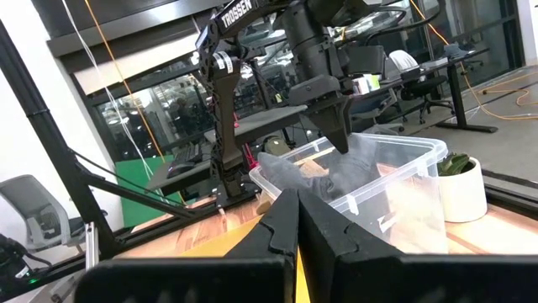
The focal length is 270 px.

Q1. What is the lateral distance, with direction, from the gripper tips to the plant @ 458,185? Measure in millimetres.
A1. 246 to the right

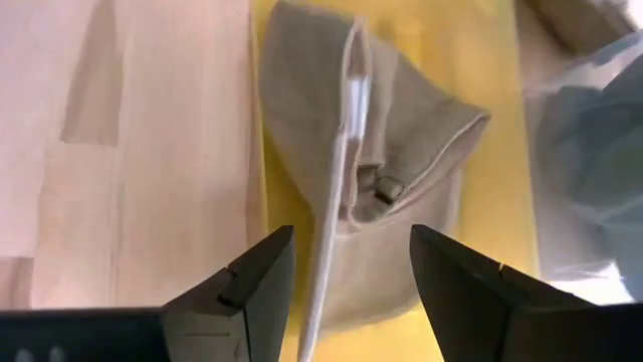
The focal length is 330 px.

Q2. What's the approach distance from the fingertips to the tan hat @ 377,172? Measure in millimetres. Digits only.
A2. 129

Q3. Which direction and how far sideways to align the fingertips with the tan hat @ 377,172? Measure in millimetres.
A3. 26 to the right

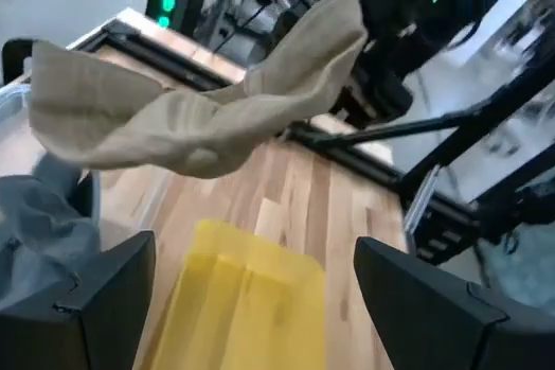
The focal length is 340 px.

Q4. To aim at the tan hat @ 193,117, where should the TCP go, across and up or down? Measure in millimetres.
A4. 34 to the left and 32 up

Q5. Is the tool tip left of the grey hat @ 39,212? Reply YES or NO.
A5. NO

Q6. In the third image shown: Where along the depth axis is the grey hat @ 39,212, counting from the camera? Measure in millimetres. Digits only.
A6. 255

